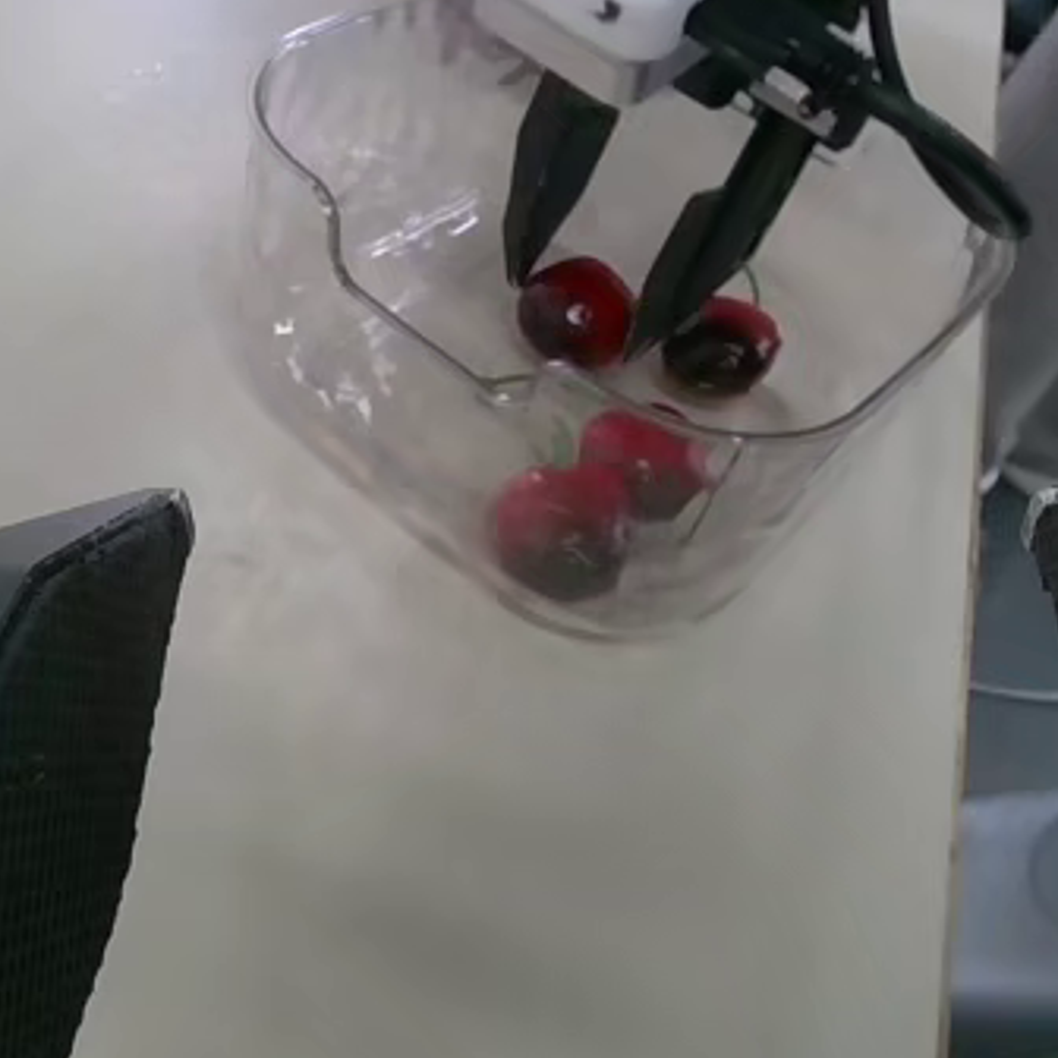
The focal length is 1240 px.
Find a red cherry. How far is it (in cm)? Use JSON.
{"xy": [577, 303], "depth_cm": 32.6}
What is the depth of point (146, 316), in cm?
30.9
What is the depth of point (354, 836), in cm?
22.7
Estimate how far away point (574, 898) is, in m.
0.229
